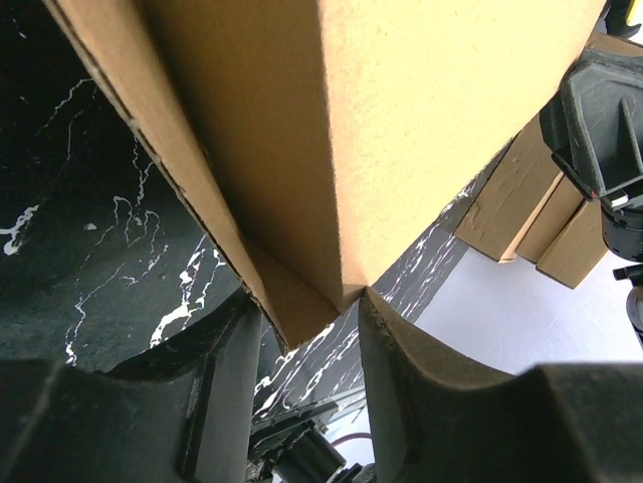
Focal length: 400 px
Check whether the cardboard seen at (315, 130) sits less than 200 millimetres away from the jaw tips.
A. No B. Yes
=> B
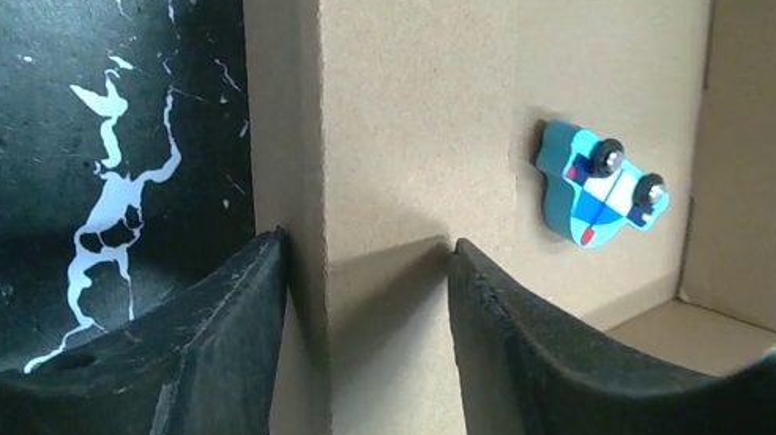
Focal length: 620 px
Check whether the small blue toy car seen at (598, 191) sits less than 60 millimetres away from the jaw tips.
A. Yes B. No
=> B
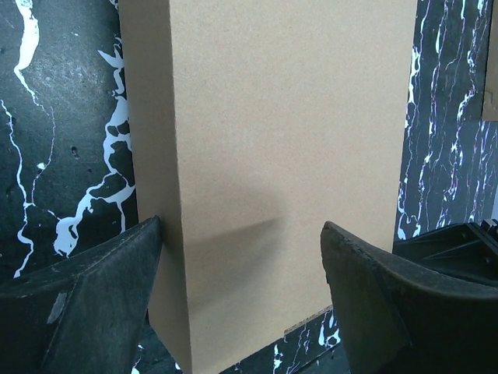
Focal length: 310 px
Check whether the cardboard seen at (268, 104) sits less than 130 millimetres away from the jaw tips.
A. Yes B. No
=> A
